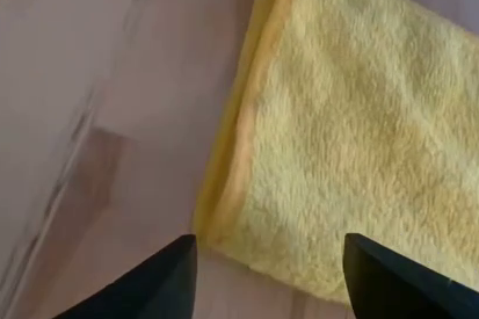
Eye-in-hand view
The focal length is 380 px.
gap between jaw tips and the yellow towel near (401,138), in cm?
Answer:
~9.2 centimetres
